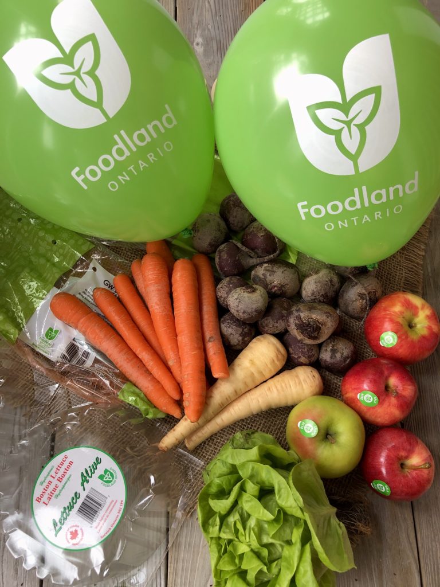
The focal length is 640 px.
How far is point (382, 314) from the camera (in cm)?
65.0
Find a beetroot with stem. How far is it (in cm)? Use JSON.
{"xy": [236, 259], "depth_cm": 69.5}
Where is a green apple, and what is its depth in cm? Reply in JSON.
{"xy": [326, 435], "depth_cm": 62.4}
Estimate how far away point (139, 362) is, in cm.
69.7
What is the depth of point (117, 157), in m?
0.562
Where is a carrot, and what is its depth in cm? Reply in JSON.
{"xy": [189, 337], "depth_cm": 67.9}
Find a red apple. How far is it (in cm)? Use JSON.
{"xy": [380, 391], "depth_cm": 62.9}
